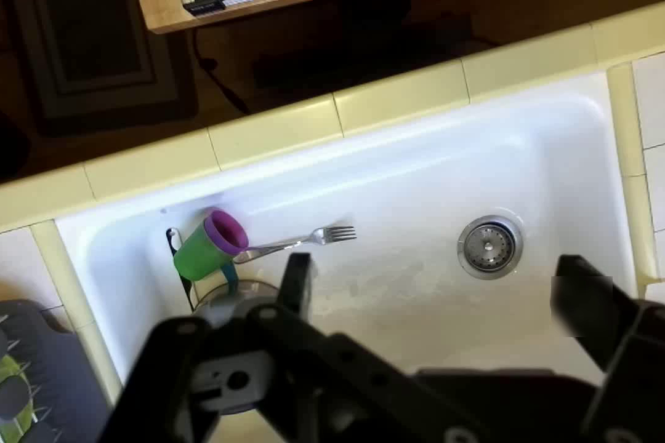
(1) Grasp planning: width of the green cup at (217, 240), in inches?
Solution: approx. 2.7 in
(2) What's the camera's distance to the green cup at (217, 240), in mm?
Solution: approx. 660 mm
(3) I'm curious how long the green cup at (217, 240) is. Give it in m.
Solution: approx. 0.115 m
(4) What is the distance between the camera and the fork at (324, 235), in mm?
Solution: approx. 723 mm
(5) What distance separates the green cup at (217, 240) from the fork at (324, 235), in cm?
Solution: approx. 16.6 cm
